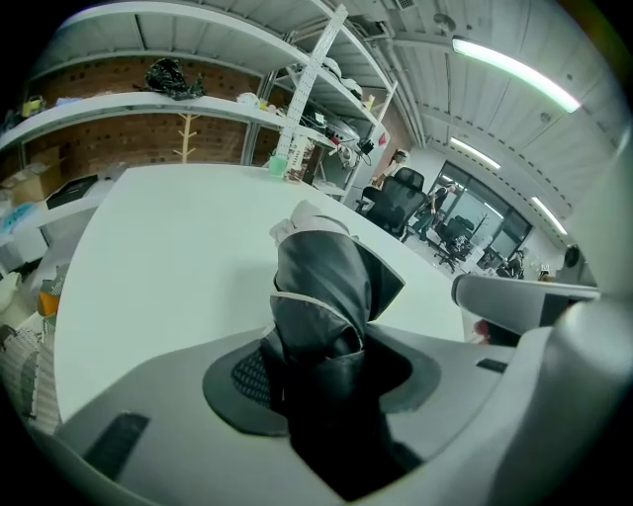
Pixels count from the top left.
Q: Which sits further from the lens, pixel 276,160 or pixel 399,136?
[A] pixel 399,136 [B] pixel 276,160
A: A
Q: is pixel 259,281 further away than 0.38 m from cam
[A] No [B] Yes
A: A
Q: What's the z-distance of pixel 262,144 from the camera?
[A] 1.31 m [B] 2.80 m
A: A
